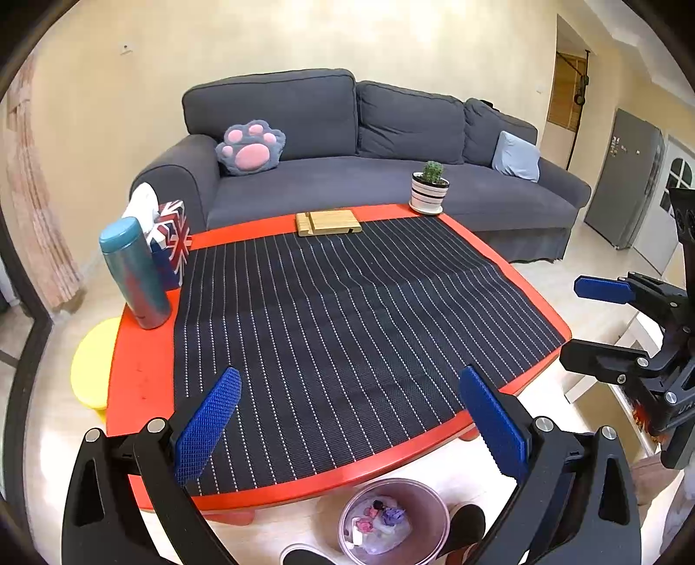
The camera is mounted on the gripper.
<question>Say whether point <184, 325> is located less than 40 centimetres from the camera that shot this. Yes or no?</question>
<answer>yes</answer>
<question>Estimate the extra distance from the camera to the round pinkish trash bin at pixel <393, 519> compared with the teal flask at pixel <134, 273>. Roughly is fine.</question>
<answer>19 centimetres</answer>
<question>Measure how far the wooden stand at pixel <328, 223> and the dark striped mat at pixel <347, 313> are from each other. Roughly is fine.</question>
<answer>24 centimetres</answer>
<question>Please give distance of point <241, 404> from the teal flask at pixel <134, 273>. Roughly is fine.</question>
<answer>22 centimetres</answer>
